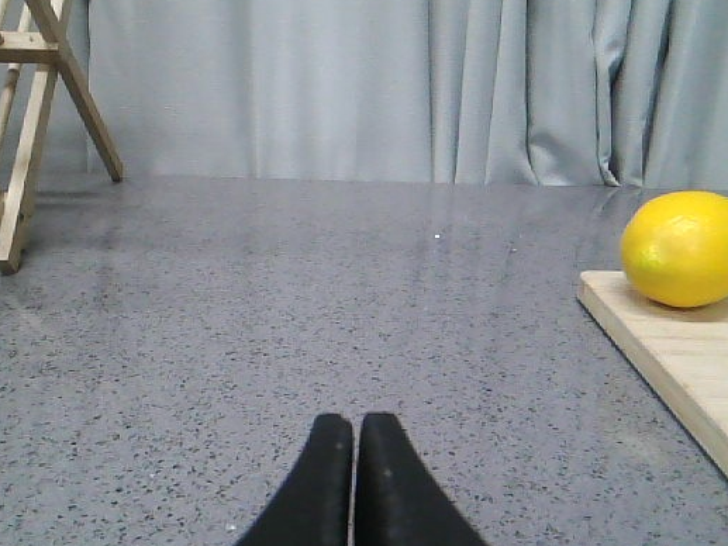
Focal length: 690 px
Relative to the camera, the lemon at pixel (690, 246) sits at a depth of 36.3 cm.
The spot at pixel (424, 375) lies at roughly 35.1 cm from the camera.
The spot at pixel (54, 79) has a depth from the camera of 53.2 cm.
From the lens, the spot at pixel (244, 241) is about 54.6 cm away.
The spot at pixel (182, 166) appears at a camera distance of 74.8 cm.
